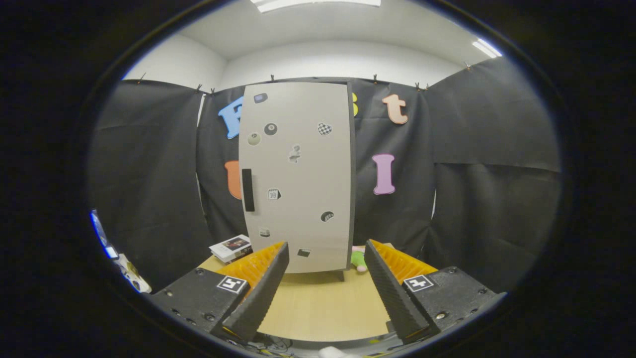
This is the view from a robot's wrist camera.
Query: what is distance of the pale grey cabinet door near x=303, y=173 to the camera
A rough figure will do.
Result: Around 18 in.
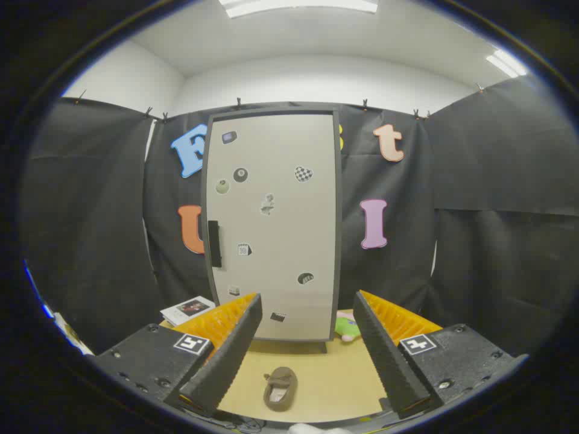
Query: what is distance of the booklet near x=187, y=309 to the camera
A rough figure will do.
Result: Around 26 in.
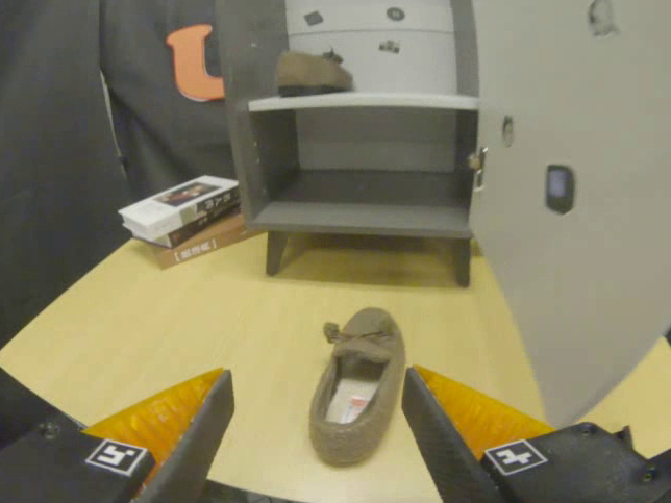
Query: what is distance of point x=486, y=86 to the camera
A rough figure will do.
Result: Around 14 in.
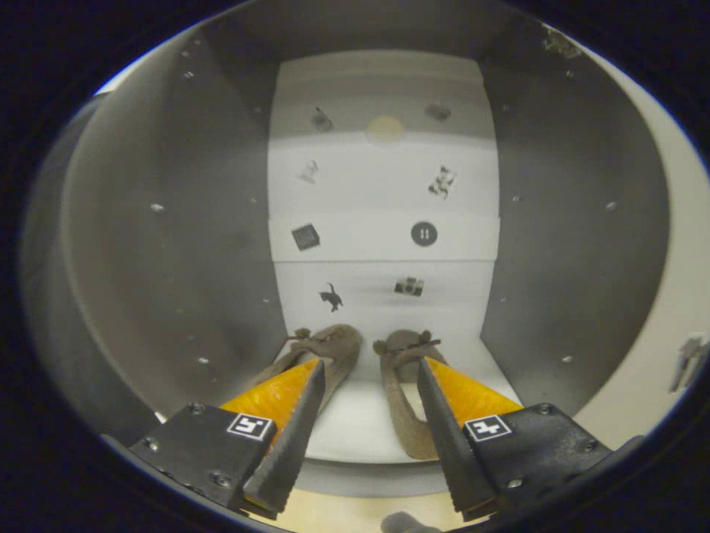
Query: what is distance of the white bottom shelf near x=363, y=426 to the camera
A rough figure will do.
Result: Around 8 in.
